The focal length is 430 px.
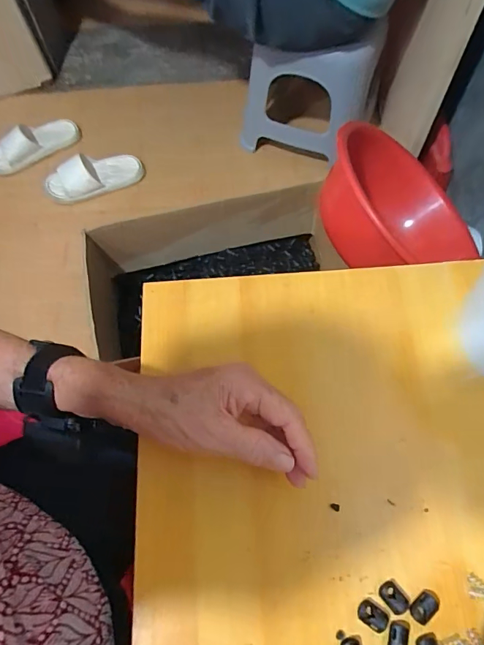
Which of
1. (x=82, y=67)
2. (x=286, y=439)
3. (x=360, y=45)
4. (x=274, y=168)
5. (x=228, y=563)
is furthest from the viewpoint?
(x=82, y=67)

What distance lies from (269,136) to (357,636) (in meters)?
1.043

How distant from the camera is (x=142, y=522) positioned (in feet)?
1.142

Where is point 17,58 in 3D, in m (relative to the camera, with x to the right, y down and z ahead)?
(-0.613, -0.721, 1.182)

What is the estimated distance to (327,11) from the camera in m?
0.770

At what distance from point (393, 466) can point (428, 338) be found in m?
0.121

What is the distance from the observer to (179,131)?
1.167 metres

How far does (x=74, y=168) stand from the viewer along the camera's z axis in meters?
1.049

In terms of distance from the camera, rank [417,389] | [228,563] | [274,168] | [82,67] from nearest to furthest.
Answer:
[228,563] → [417,389] → [274,168] → [82,67]

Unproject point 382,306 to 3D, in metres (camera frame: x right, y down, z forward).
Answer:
(0.133, -0.015, 0.410)

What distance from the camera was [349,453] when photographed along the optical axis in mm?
362

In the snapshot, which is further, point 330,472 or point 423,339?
point 423,339

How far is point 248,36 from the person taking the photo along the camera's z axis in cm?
83.1

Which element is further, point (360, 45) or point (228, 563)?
point (360, 45)

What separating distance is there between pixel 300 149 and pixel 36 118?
0.754 meters

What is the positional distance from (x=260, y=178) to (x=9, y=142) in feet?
2.140

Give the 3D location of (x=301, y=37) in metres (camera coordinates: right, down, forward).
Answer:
(0.114, -0.547, 0.833)

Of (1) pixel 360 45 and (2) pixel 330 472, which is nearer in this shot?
(2) pixel 330 472

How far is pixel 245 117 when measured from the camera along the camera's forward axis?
1.073 meters

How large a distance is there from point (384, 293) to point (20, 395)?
327mm

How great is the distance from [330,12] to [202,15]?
710mm

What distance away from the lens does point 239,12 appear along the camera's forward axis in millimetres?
766

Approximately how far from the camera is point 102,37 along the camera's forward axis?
1.356 m
